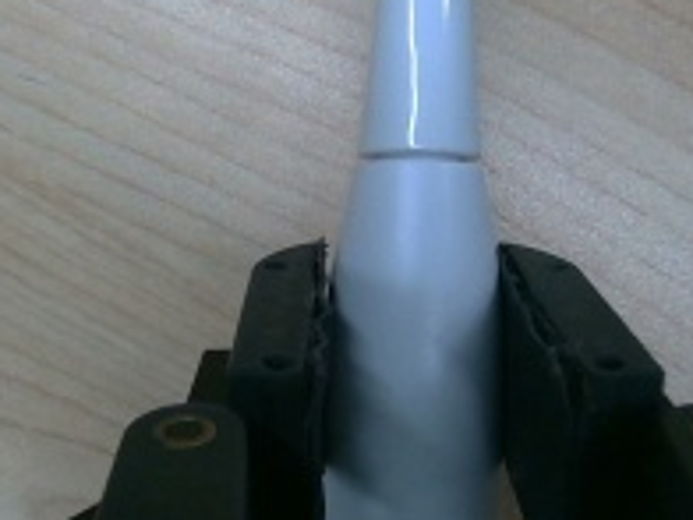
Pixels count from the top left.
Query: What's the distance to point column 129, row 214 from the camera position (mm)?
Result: Close to 122 mm.
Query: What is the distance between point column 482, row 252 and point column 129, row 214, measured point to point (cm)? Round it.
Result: Around 6 cm.
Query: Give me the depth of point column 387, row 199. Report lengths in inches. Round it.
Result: The depth is 3 in.
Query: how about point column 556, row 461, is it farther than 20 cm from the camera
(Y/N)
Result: N
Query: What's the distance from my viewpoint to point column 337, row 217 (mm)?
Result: Point column 337, row 217 sits about 120 mm away.
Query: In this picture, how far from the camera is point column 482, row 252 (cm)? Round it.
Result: Maybe 9 cm.
